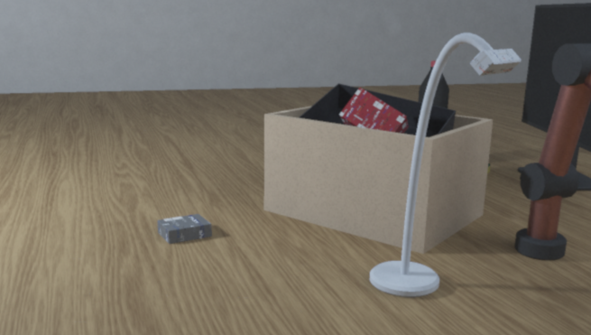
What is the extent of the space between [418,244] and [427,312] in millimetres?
243

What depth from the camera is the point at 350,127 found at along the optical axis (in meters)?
1.165

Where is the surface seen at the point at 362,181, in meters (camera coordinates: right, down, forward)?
(0.132, 0.029, 1.172)

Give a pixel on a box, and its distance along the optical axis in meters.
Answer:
[184, 228], 1.152 meters

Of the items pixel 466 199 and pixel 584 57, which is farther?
pixel 466 199

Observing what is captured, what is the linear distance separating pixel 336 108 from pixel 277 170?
23.1 centimetres

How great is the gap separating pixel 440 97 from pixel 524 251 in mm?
702

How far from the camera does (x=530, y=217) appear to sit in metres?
1.109

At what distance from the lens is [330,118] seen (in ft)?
4.542

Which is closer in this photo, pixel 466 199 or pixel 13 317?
pixel 13 317

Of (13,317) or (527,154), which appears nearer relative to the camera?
(13,317)

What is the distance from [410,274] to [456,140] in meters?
0.310

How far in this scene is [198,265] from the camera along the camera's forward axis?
1051 mm

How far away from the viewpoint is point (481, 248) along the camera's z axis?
1143 millimetres

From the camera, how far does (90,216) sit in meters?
1.295

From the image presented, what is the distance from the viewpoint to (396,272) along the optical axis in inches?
38.90

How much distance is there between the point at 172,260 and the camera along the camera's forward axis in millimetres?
1069

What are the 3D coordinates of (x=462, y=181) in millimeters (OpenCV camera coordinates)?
(343, 30, 1209)
